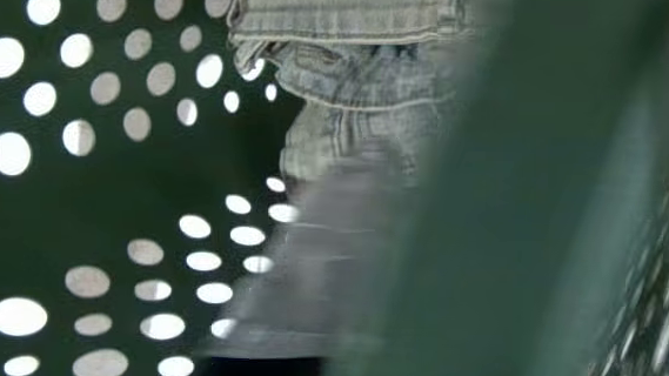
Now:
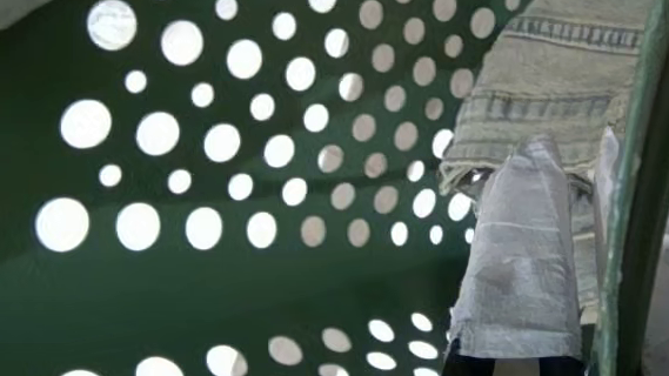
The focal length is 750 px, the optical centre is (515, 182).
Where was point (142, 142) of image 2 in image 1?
out of view
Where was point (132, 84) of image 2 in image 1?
out of view
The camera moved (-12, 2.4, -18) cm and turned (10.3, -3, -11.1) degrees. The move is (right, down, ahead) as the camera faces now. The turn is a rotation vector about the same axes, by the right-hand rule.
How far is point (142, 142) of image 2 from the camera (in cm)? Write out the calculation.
In image 1: out of view, so can't triangulate
Estimated depth ~ 28.5 cm
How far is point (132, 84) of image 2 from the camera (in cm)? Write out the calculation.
In image 1: out of view, so can't triangulate
Estimated depth ~ 27.4 cm
